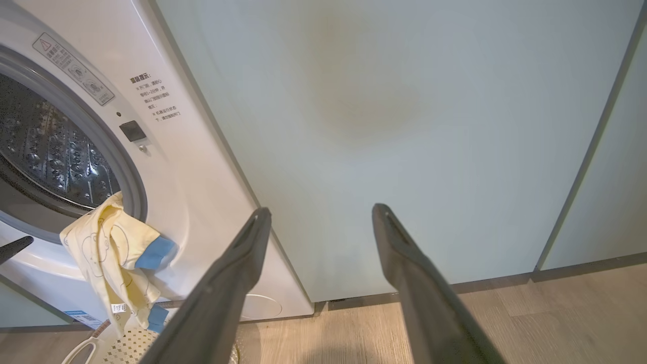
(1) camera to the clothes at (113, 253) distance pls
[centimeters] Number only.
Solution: 37
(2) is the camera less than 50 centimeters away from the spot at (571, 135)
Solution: yes
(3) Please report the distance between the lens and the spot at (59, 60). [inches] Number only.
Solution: 9
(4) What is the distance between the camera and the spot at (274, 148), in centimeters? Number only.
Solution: 28
